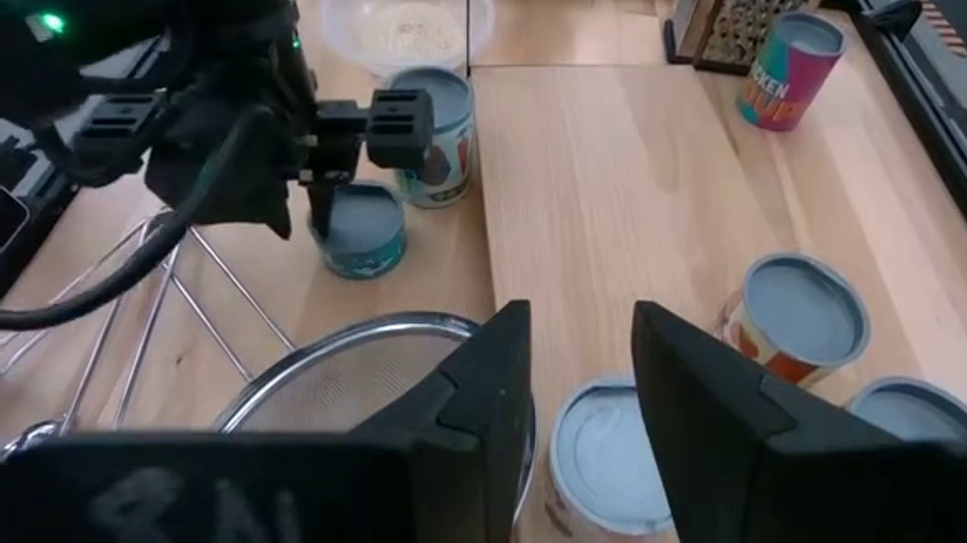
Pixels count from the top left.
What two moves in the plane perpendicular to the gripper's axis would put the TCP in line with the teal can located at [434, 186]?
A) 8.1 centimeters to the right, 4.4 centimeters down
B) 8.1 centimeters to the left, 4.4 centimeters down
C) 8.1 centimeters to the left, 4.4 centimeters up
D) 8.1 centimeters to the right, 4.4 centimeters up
B
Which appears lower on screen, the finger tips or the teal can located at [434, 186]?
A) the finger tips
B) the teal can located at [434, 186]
A
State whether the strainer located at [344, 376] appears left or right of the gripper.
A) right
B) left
B
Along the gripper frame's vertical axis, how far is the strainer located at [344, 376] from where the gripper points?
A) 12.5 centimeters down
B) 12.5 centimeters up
A
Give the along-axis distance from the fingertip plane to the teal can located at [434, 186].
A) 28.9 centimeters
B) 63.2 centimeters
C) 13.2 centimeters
A
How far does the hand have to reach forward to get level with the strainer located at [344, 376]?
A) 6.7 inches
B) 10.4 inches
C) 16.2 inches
A
